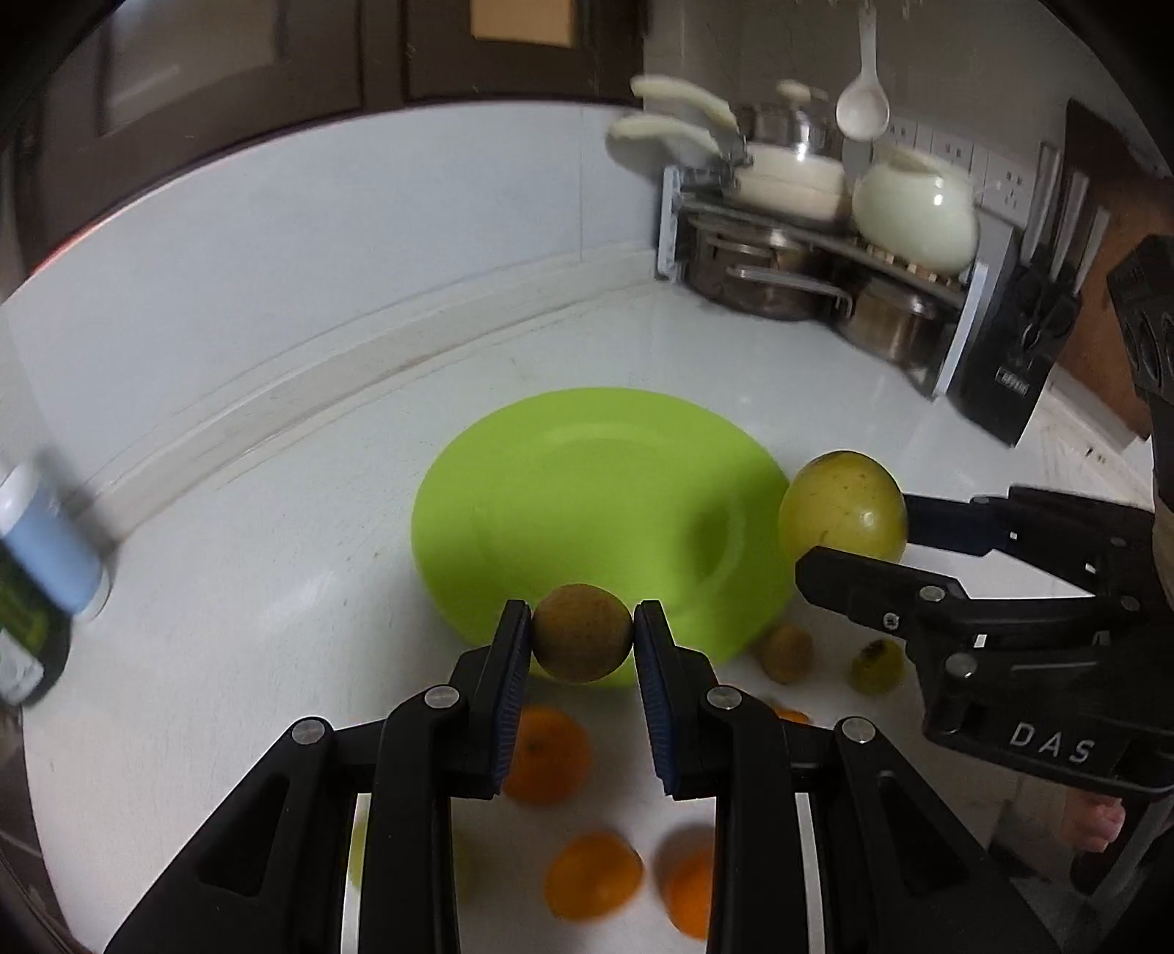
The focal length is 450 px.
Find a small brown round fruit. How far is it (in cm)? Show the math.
Location: (580, 624)
Opposite edges: (580, 683), (585, 584)
Size in the image = √((585 - 580)² + (683 - 584)²) = 99 px
Actual size ≈ 2.6 cm
Distance = focal length × actual size / size in the image = 450 × 2.6 / 99 = 11.8 cm
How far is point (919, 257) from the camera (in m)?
0.310
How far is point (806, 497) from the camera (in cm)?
13.1
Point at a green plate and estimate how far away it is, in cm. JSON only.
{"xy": [637, 494], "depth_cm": 26.7}
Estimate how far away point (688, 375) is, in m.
0.380
